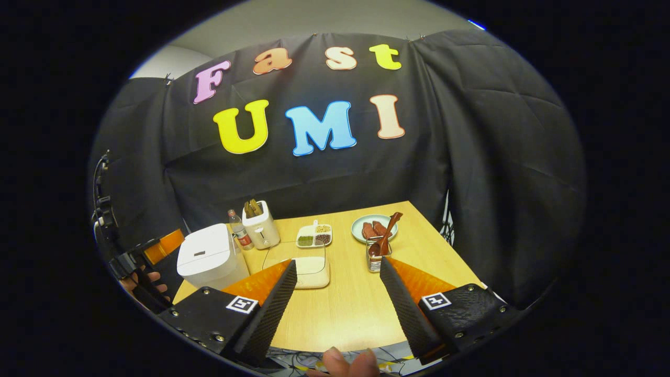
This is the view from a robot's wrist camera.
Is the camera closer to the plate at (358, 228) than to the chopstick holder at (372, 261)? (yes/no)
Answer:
No
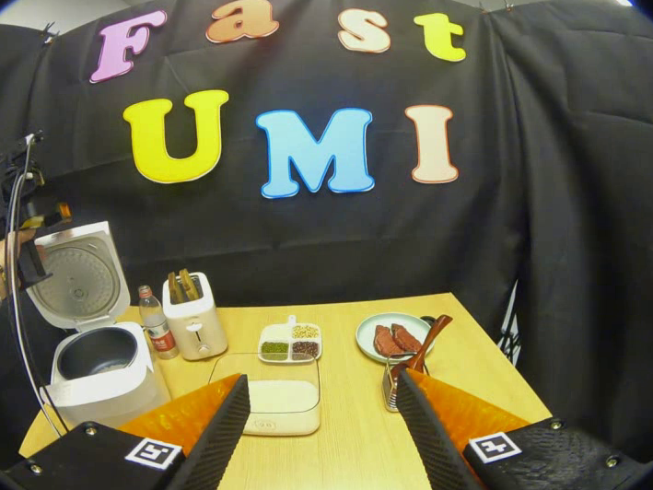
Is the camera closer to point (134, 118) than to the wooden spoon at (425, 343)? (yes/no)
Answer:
No
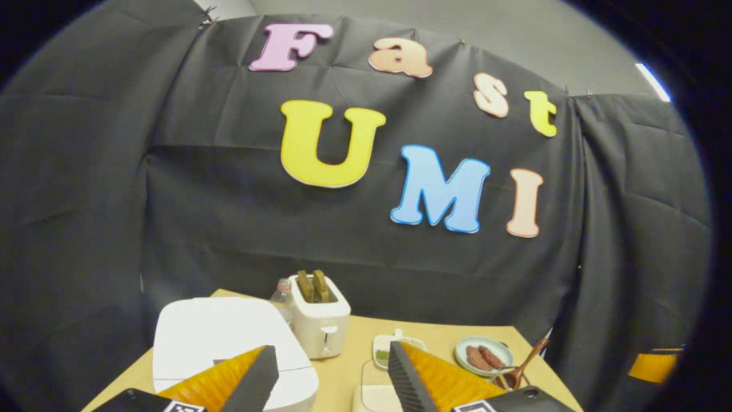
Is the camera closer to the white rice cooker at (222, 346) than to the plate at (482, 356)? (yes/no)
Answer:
Yes
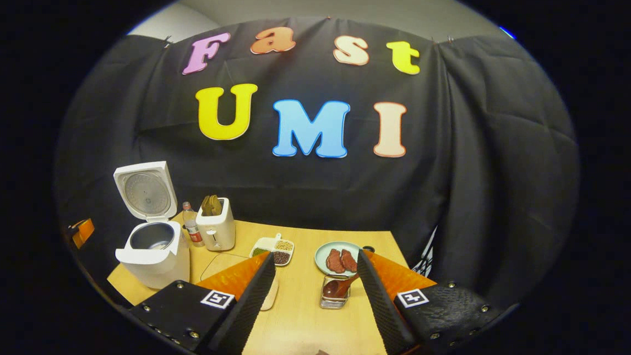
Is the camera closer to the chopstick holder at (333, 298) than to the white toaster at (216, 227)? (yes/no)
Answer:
Yes
